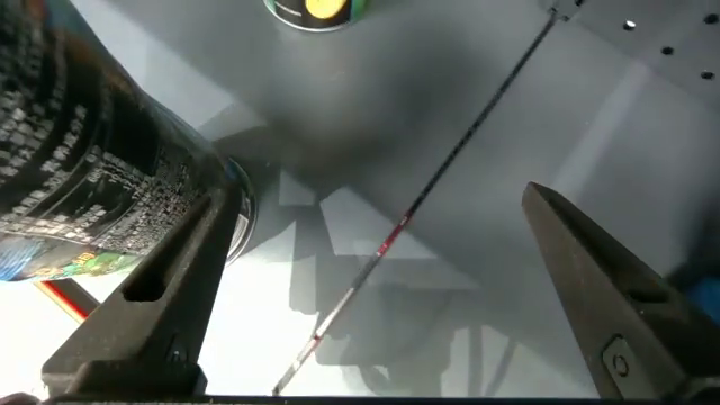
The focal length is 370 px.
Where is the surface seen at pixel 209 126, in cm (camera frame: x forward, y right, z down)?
(21.8, -8.9, -4.5)

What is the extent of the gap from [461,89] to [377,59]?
0.06 meters

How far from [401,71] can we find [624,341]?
0.20 metres

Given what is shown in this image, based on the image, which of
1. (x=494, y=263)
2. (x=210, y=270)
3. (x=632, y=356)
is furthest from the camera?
(x=494, y=263)

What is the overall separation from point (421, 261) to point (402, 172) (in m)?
0.05

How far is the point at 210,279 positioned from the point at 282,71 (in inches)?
6.75

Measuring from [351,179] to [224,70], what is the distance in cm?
10.8

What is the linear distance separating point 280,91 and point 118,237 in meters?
0.15

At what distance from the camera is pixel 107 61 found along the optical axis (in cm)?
8.4

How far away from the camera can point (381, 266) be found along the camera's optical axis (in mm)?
197

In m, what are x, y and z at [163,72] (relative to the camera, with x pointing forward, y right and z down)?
(0.227, -0.122, -0.081)

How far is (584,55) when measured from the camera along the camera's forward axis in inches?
9.12

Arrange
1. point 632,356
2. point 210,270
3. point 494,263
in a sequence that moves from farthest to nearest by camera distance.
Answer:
point 494,263 > point 210,270 > point 632,356

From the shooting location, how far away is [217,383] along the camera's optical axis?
7.01 inches

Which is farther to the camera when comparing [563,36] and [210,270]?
[563,36]

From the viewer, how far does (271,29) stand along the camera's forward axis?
0.24 meters

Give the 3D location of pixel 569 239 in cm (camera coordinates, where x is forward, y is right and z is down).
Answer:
(9.3, 5.4, 0.9)

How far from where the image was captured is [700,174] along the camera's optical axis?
8.48 inches

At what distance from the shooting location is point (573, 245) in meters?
0.09

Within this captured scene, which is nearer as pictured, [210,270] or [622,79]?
[210,270]

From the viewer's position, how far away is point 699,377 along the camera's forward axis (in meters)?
0.06

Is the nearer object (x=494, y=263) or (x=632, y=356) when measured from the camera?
(x=632, y=356)

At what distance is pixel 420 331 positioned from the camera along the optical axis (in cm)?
18.8
